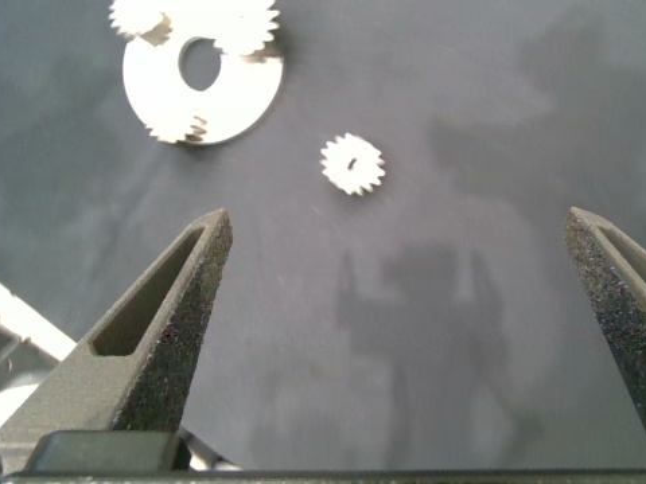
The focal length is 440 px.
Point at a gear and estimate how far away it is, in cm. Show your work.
Position in the image: (353, 162)
Edge pixels: (327, 143), (377, 184)
Apparent span = sqrt((377 - 327)**2 + (184 - 143)**2) = 65 px
Real span ~ 5.0 cm
Depth = focal length * real span / apparent span = 440 * 5.0 / 65 = 33.8 cm
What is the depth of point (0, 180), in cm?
41.2
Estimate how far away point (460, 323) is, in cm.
34.9
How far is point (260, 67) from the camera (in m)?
0.362
